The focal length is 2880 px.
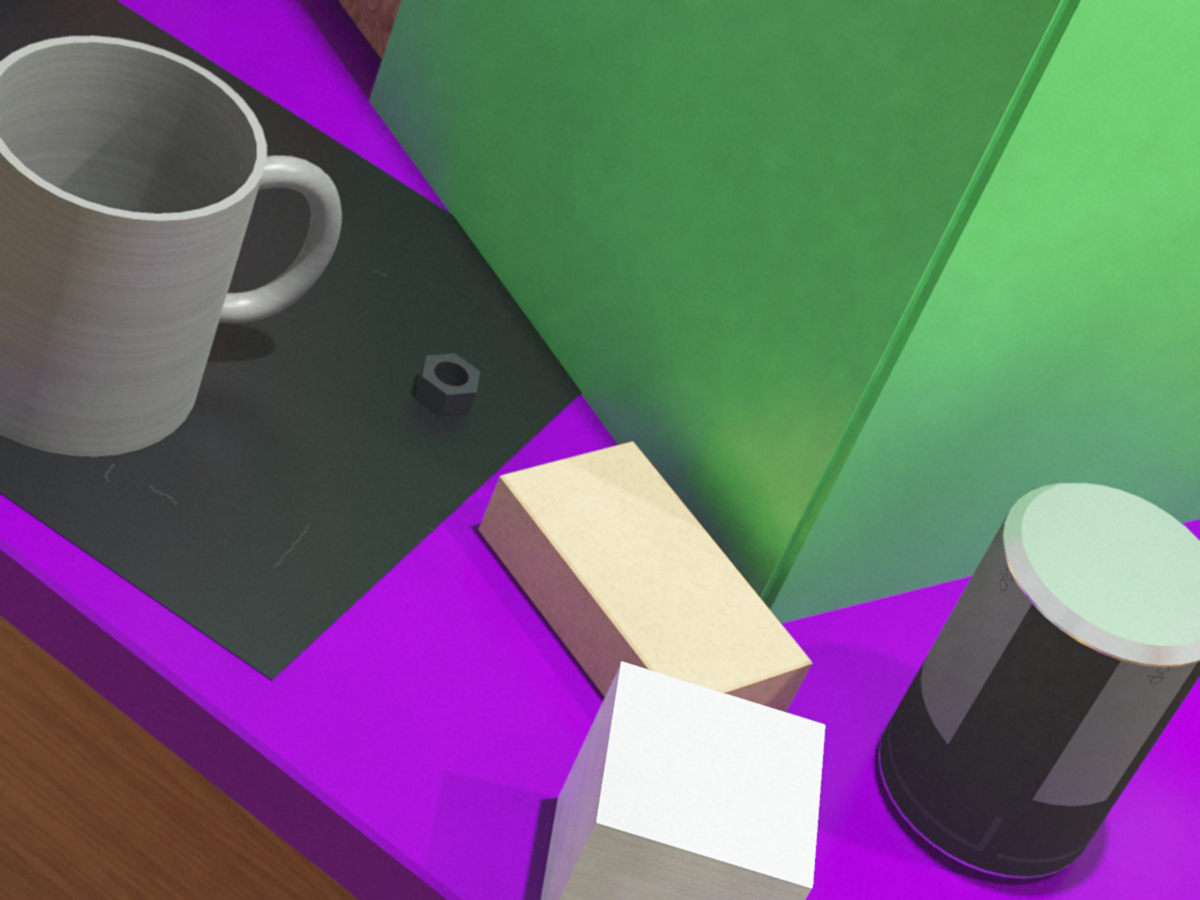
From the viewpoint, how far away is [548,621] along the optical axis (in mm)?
926

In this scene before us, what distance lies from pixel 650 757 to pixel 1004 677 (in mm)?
118

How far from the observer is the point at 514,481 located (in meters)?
0.93

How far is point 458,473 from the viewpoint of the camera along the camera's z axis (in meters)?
0.96

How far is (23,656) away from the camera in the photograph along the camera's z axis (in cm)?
164.8

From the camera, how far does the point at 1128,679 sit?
33.16 inches

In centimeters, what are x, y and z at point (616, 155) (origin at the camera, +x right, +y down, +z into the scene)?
(0.6, -9.9, 97.4)

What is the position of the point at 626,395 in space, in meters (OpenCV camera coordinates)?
(0.009, -0.019, 0.992)

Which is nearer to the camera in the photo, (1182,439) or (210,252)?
(210,252)

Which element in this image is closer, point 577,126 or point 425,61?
point 577,126

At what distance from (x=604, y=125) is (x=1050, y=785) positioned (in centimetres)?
27.1

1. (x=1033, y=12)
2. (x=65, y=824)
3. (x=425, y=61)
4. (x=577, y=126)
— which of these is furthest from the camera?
(x=65, y=824)

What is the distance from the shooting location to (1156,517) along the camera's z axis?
88.3 cm

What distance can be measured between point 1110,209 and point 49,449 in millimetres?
339

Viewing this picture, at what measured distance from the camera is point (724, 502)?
956 millimetres

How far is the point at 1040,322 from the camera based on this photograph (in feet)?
2.97

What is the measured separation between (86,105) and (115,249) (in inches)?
3.35
